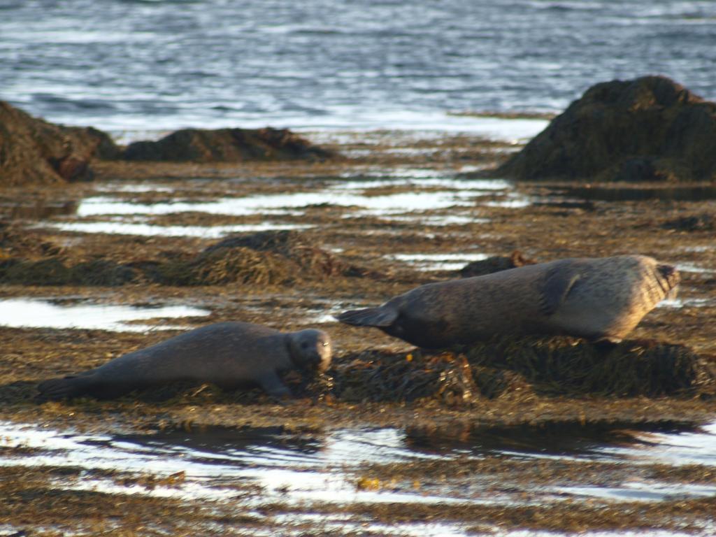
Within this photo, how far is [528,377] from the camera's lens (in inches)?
529

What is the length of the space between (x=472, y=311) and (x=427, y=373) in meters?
1.06

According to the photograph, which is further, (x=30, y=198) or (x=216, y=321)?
(x=30, y=198)

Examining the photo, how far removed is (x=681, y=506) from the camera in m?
9.41

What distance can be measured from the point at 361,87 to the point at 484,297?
58.9 metres

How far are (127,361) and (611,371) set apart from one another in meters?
2.44

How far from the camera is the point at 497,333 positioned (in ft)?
45.8

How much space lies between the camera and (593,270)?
1401cm

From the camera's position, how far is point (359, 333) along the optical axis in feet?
52.4

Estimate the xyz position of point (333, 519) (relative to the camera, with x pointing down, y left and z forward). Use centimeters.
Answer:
(85, 8, 903)

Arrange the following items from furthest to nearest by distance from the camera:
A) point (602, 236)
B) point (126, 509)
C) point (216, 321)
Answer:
point (602, 236) > point (216, 321) > point (126, 509)

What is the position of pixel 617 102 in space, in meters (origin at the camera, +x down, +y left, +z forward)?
(-2.25, -3.52, 35.94)

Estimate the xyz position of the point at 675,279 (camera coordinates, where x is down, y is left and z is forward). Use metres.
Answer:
(0.06, -1.73, 14.48)

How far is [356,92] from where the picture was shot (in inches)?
2739

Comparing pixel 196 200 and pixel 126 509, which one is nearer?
pixel 126 509

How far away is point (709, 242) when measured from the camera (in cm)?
2314

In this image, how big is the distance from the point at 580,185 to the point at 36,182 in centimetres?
686

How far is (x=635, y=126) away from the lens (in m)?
35.2

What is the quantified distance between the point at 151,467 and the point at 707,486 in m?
2.17

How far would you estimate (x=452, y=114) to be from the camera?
194ft

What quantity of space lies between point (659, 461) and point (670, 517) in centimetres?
165

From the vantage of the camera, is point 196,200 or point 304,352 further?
point 196,200

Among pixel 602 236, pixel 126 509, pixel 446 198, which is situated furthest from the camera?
pixel 446 198
